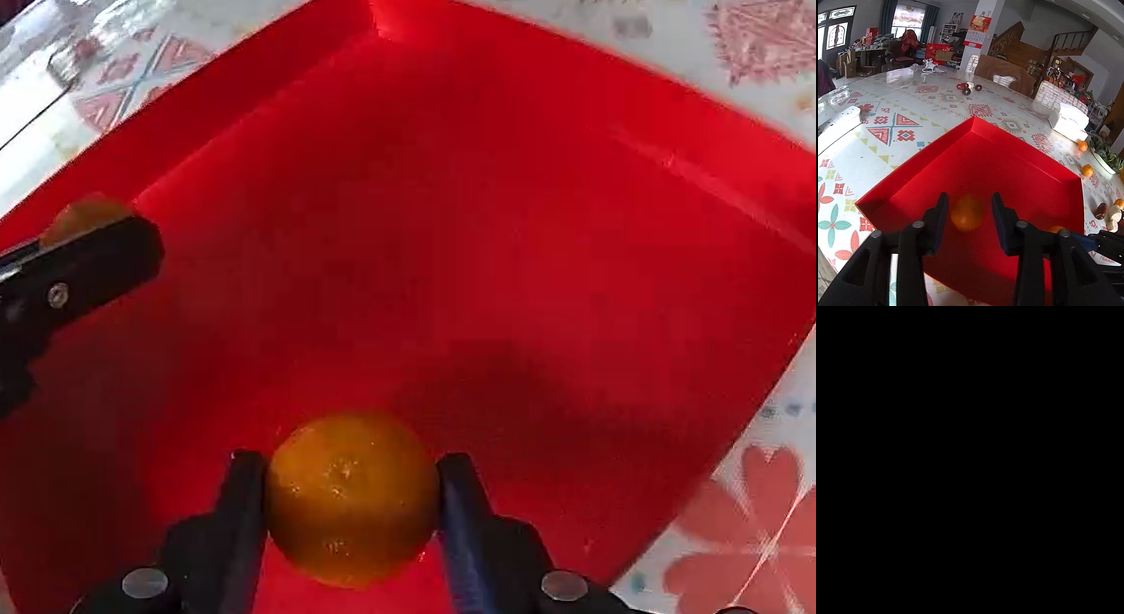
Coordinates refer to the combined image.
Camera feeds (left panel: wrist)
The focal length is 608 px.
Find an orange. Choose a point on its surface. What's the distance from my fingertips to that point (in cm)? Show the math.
Where the fingertips would meet: pixel (349, 478), depth ~ 12.9 cm
Orange: pixel (352, 499), depth ~ 10.4 cm
Forward = object depth - fingertip depth = 10.4 - 12.9 = -2.5 cm
Right of the fingertips ~ 0.0 cm
Down from the fingertips ~ -0.4 cm
Straight-line distance = sqrt(forward**2 + right**2 + down**2) = sqrt((-2.5)**2 + 0.0**2 + (-0.4)**2) = 2.5 cm
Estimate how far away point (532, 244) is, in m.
0.18
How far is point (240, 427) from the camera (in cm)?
16.9
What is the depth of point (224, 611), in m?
0.08
